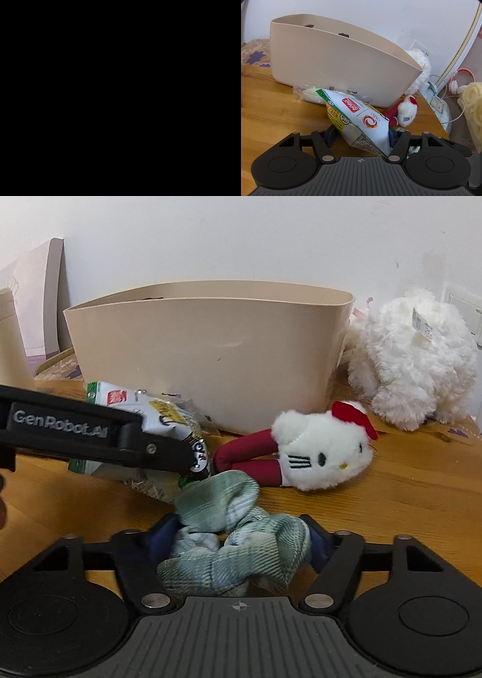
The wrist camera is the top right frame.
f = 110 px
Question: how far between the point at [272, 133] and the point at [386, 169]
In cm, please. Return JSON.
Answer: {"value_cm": 16.5}

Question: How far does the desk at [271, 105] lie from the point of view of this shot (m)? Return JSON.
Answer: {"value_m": 0.154}

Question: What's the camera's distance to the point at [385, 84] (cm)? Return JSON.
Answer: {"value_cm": 18.8}

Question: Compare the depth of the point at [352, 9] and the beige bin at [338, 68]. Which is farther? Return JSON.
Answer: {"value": "point at [352, 9]"}

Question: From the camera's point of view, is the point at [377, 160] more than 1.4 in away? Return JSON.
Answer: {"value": true}

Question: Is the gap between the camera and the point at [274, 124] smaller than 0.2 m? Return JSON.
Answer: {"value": true}

